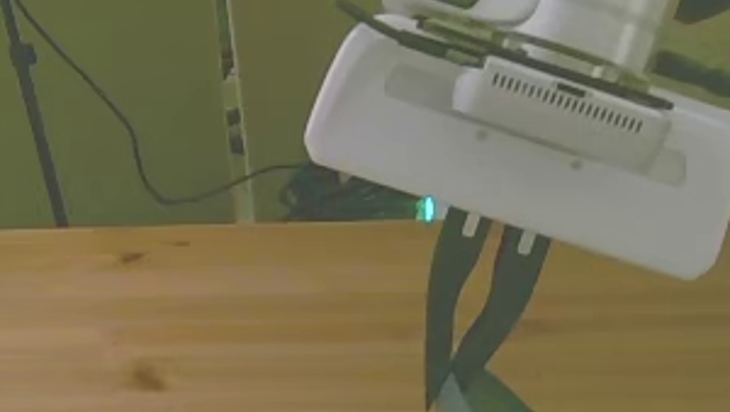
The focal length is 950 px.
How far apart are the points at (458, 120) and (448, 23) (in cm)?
4.4
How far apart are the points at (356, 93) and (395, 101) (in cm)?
1.8
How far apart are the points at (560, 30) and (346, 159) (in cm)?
10.9
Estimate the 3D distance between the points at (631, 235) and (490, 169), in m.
0.072
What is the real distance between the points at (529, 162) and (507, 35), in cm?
6.0
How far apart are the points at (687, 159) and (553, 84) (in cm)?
7.3
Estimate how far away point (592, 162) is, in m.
0.429
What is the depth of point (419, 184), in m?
0.435
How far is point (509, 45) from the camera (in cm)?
41.6
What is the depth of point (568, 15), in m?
0.391
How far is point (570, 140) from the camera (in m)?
0.429
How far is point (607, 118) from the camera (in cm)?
42.4
